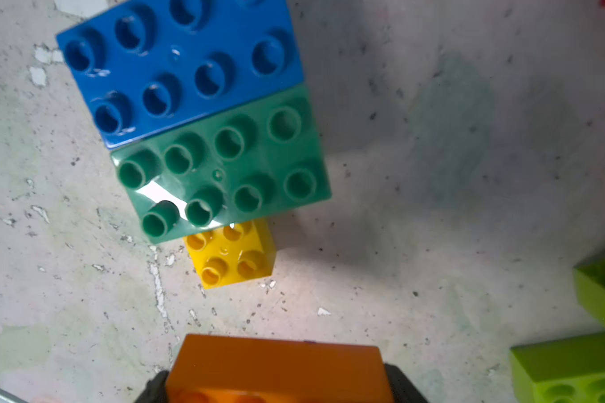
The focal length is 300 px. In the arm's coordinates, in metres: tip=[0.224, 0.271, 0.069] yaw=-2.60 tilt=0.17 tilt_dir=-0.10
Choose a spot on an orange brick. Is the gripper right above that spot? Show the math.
Orange brick: pixel (273, 363)
Where the gripper would land: (271, 380)
Error right in the picture: about 0.001 m
Error up in the picture: about 0.011 m
Picture right, in the arm's axes = (cos(yaw), sin(yaw)) = (cos(-2.60), sin(-2.60)) = (-0.857, -0.516)
Picture up, in the arm's axes = (-sin(yaw), cos(yaw)) = (0.516, -0.857)
Move = error right * picture right + error up * picture up = 0.001 * (-0.857, -0.516) + 0.011 * (0.516, -0.857) = (0.005, -0.010) m
Target = tip + move = (0.224, 0.271) + (0.005, -0.010) = (0.229, 0.261) m
Length of the move = sqrt(0.005^2 + (-0.010)^2) = 0.011 m
Lined up (within 0.02 m)? 0.011 < 0.02, so yes
